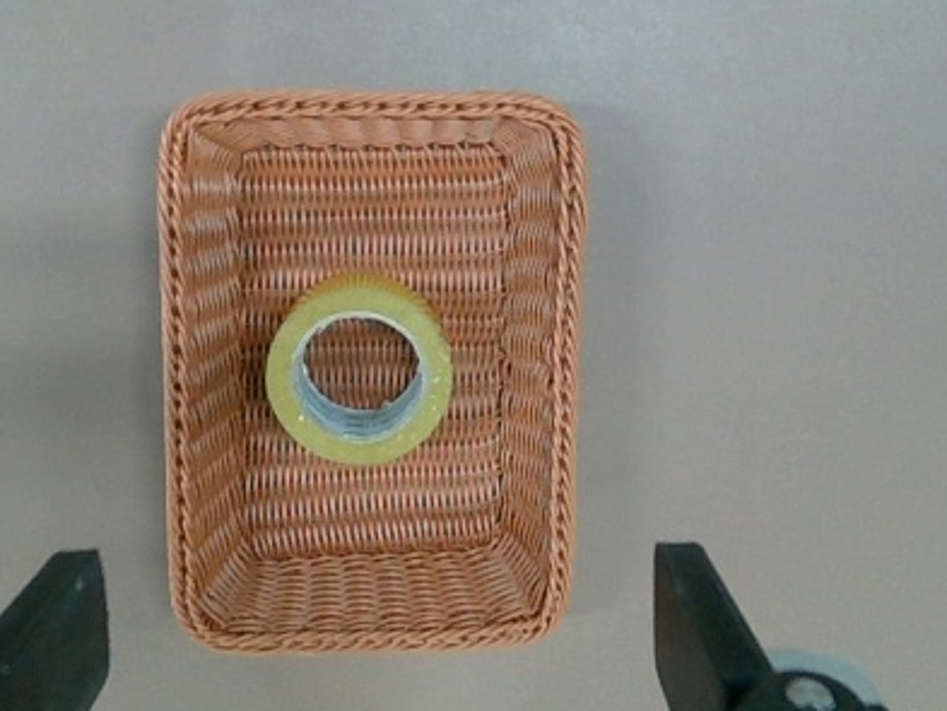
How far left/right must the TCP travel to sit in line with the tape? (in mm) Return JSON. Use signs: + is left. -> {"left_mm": 54}
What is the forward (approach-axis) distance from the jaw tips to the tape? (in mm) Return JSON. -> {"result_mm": 405}
